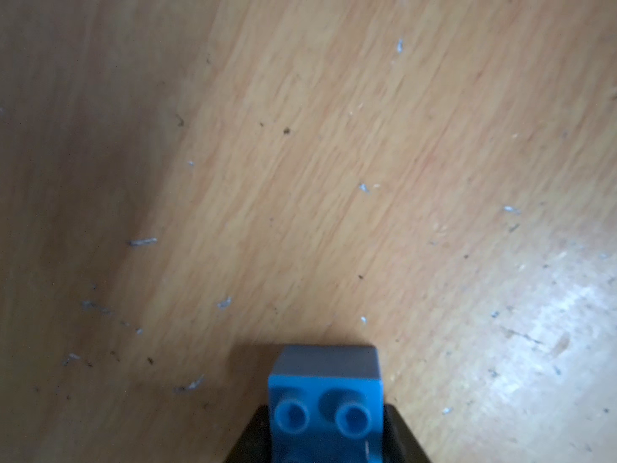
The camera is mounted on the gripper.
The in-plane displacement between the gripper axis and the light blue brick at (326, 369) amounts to 0.2 centimeters to the right and 2.6 centimeters up.
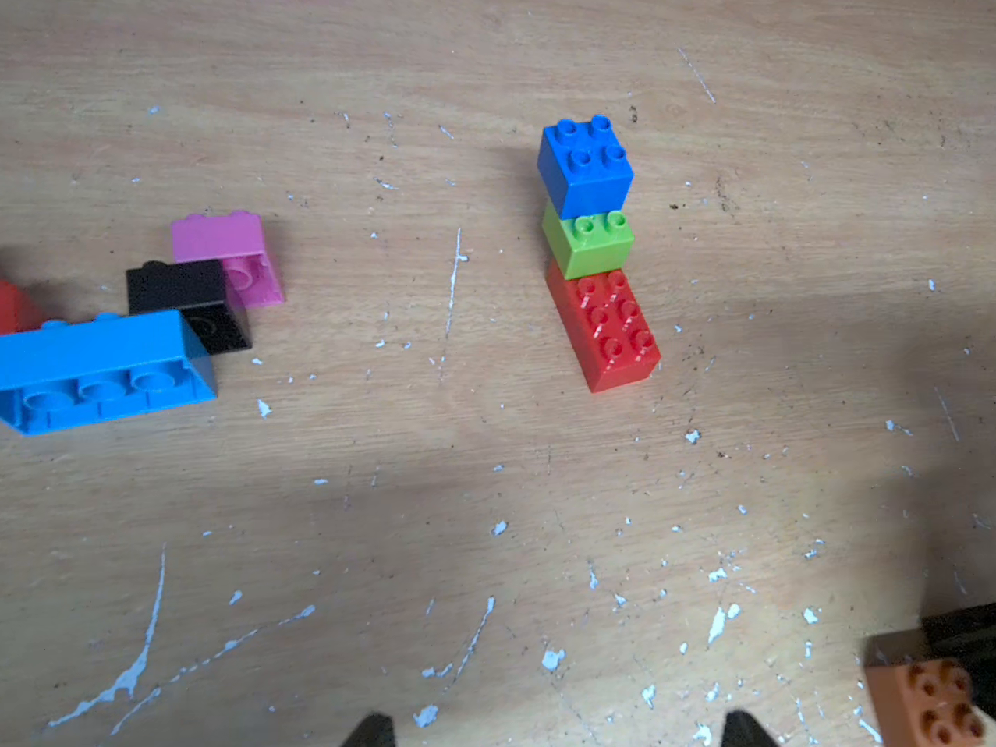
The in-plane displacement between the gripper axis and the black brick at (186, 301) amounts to 13.1 centimeters to the left and 4.4 centimeters up.
